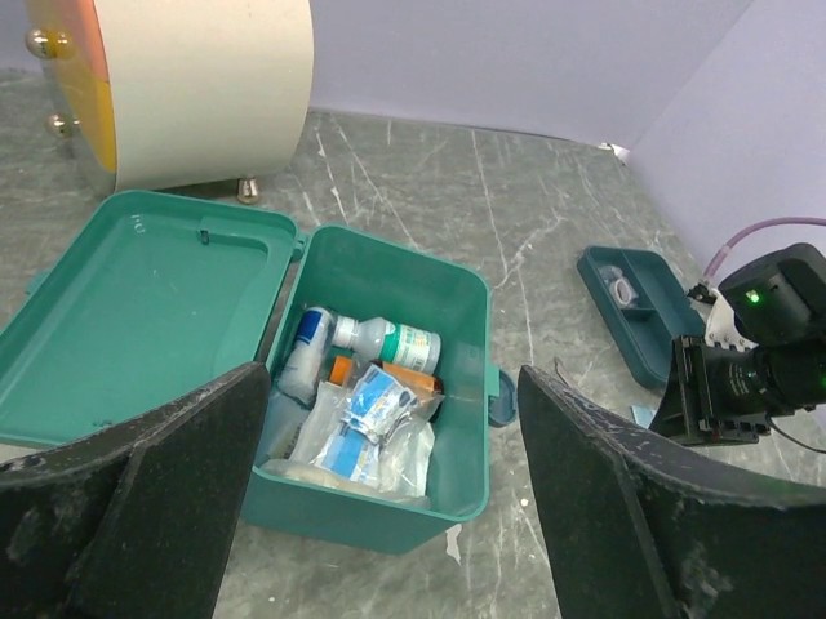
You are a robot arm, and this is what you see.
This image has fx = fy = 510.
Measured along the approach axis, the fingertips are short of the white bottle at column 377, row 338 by 0.198 m.
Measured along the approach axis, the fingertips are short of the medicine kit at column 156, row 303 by 0.157 m.
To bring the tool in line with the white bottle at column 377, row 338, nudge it left.
